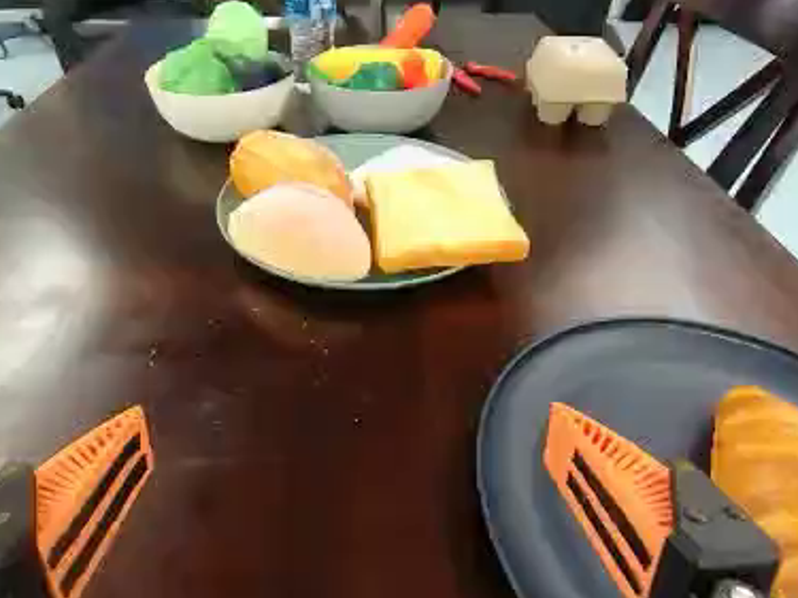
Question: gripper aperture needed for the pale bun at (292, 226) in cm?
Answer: 6.8 cm.

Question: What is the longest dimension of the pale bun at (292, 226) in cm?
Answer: 10.2 cm.

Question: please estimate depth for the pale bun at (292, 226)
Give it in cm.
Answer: 36.4 cm.

